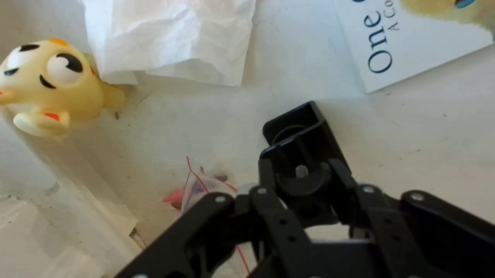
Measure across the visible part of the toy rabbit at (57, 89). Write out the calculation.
True size ~ 5.2 cm
Opposite edges: (33, 42), (73, 121)
Size in the image = sqrt((73 - 33)**2 + (121 - 42)**2) = 89 px
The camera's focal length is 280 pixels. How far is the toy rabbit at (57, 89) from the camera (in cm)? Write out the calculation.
Distance = focal length * true size / size in the image = 280 * 5.2 / 89 = 16.4 cm
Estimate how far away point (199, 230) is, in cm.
9.9
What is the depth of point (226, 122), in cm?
26.5
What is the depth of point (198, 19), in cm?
19.2
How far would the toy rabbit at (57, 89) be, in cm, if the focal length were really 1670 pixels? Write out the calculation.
Distance = focal length * true size / size in the image = 1670 * 5.2 / 89 = 97.6 cm
